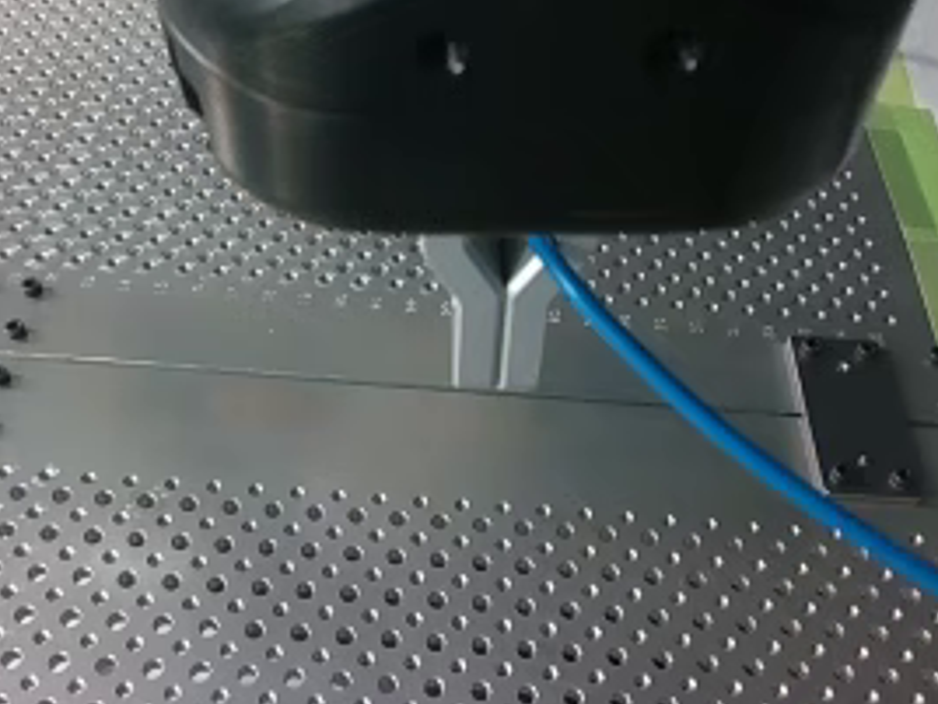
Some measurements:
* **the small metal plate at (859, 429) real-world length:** 8.4 centimeters
